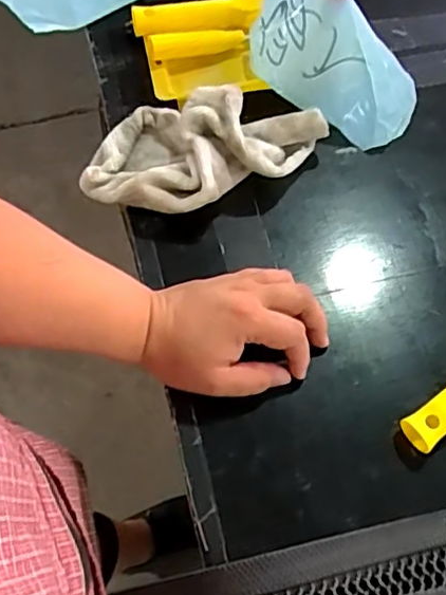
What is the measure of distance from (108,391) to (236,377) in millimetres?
957

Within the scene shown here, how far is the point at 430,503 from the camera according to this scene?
44.2cm

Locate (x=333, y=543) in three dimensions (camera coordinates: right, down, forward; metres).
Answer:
(0.072, 0.160, 0.420)

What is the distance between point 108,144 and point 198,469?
28.1cm

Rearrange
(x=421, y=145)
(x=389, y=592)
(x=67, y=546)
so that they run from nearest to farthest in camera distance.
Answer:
1. (x=67, y=546)
2. (x=389, y=592)
3. (x=421, y=145)

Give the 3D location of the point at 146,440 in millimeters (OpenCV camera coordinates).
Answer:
(-154, 287, 1301)

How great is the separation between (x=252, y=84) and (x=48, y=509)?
0.394 metres

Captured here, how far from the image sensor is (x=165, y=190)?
1.672 ft

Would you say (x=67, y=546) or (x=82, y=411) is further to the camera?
(x=82, y=411)

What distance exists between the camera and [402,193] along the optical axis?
1.817 ft

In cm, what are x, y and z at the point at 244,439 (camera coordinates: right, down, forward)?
(1.6, 10.2, 46.3)

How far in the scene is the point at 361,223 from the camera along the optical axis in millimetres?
538

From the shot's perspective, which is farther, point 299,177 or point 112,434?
point 112,434

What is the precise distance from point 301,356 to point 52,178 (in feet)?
4.597

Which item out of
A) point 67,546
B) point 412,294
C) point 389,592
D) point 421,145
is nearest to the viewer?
point 67,546

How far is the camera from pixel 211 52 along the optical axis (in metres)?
0.586

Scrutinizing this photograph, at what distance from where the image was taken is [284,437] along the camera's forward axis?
0.465 metres

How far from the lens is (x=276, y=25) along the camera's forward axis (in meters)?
0.547

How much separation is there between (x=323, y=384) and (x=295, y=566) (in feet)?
0.429

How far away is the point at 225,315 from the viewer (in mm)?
437

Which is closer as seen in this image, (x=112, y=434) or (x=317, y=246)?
(x=317, y=246)

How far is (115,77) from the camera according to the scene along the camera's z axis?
614 millimetres

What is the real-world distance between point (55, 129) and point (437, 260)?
142.0 centimetres
